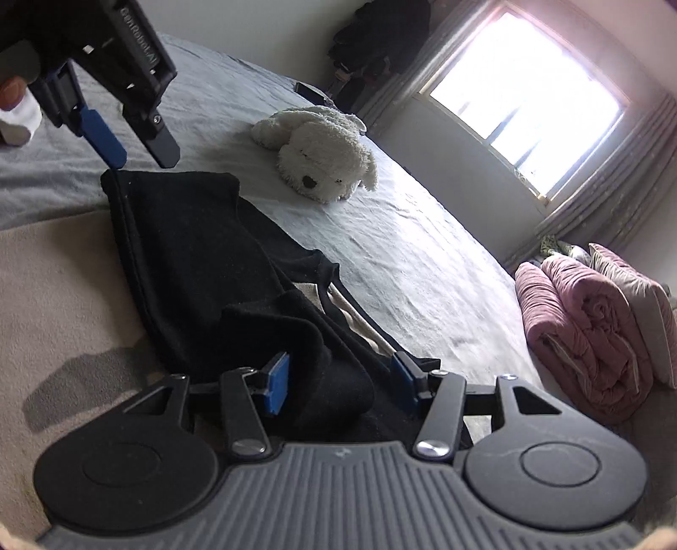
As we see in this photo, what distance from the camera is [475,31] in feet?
5.980

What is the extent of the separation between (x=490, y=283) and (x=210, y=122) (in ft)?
2.696

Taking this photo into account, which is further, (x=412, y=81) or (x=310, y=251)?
(x=412, y=81)

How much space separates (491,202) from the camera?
2.165 m

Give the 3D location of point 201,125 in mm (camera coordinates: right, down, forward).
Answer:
(-202, -224, 383)

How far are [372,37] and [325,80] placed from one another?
1.944ft

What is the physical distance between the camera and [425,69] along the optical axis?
6.517 ft

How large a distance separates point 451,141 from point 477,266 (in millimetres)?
1725

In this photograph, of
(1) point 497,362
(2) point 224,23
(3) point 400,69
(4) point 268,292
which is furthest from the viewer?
(3) point 400,69

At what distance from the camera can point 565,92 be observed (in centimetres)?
174.1

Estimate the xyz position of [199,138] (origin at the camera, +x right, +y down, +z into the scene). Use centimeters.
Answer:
(-18.9, -19.1, 35.9)

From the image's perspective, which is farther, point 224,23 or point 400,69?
point 400,69

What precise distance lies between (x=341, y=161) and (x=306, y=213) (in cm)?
9.0

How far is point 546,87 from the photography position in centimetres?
181.0

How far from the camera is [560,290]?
771mm

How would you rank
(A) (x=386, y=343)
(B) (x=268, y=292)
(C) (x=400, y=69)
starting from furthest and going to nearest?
(C) (x=400, y=69), (A) (x=386, y=343), (B) (x=268, y=292)

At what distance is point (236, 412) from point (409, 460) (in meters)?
0.043

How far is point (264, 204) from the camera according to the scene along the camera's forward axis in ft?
1.129

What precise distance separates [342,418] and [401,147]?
2.546m

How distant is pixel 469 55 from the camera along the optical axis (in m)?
2.016

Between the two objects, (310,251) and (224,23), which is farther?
(224,23)

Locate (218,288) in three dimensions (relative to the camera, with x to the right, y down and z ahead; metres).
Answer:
(-0.082, 0.005, 0.200)

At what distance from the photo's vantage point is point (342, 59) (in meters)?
1.966
